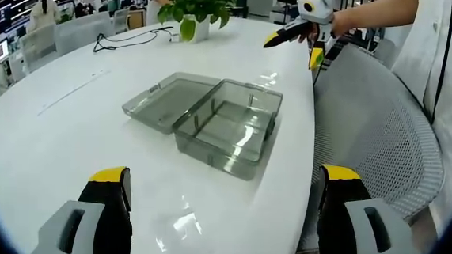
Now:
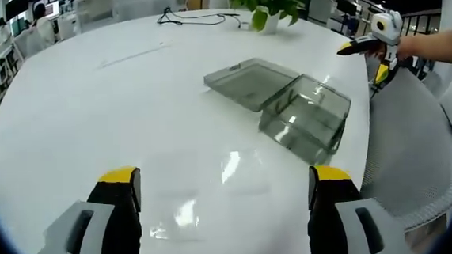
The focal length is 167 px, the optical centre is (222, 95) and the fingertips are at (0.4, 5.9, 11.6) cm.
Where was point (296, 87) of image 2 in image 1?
[219, 95]
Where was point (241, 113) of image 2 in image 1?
[160, 138]
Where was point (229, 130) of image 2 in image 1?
[150, 157]
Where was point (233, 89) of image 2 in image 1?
[152, 112]
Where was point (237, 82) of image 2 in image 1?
[159, 103]
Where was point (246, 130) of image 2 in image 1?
[165, 155]
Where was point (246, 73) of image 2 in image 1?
[170, 91]
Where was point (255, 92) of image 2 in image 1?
[168, 114]
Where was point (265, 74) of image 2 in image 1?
[189, 87]
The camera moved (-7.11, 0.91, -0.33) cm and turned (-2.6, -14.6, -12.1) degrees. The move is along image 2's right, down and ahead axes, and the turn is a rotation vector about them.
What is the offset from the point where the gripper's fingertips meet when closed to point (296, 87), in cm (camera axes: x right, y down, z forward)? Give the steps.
In image 1: (219, 95)
Lens distortion: too large to triangulate
Estimated depth ≈ 29.9 cm
Right of the camera ≈ 14.1 cm
Down from the camera ≈ -1.6 cm
From the fingertips = (right, down, depth) - fingertips = (14.1, -1.6, 29.9) - (0.4, 5.9, 11.6) = (13.7, -7.5, 18.3) cm
Between the fingers? no
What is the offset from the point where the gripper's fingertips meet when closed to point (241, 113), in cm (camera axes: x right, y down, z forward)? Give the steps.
In image 1: (160, 138)
Lens distortion: too large to triangulate
Estimated depth ≈ 26.8 cm
Right of the camera = (x - centre x) * depth / focal length = (241 - 222) * 26.8 / 167 = 3.0 cm
Down from the camera = (y - centre y) * depth / focal length = (113 - 95) * 26.8 / 167 = 2.9 cm
From the fingertips = (right, down, depth) - fingertips = (3.0, 2.9, 26.8) - (0.4, 5.9, 11.6) = (2.6, -3.0, 15.2) cm
Between the fingers? no
